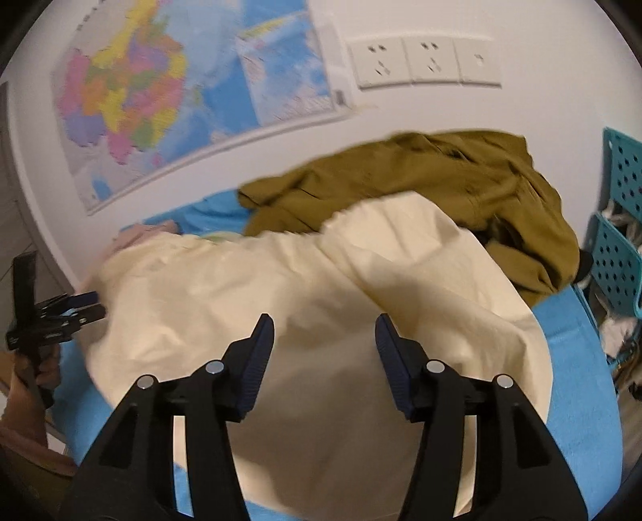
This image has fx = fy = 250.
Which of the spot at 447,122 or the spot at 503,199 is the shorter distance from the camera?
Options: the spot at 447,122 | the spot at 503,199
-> the spot at 503,199
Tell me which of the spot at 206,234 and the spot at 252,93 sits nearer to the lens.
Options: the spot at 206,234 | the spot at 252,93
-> the spot at 252,93
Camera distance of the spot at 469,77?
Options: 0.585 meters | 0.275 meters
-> 0.275 meters
